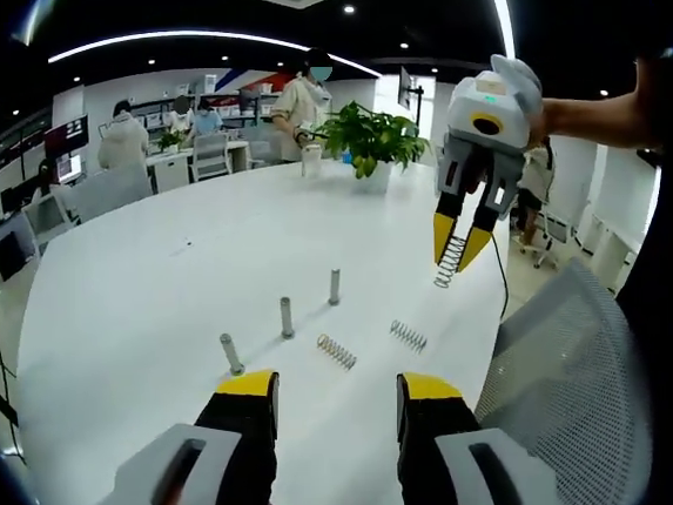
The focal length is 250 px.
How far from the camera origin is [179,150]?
106.07 inches

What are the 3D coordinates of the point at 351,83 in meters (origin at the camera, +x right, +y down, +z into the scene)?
(0.374, -4.490, 5.499)

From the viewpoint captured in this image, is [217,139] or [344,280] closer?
[344,280]

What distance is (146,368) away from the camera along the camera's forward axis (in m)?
0.212

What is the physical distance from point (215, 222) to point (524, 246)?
323.8cm

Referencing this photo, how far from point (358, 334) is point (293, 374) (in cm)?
10.2

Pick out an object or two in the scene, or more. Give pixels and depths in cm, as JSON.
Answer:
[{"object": "pins", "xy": [285, 316], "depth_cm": 27.4}, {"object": "plant", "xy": [374, 137], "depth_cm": 75.7}]

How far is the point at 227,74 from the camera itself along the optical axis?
166.63 inches

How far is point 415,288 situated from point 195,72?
20.104 feet

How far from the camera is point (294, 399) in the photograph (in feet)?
0.714

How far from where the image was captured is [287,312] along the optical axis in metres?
0.273

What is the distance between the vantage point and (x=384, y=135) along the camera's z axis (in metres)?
0.744

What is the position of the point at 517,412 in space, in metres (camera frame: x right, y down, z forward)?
(0.231, 0.203, 0.203)

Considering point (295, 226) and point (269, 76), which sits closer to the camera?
point (295, 226)

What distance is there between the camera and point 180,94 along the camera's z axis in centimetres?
368.9

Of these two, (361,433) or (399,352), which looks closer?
(361,433)

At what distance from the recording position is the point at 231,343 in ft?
0.705

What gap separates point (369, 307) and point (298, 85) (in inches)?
61.98
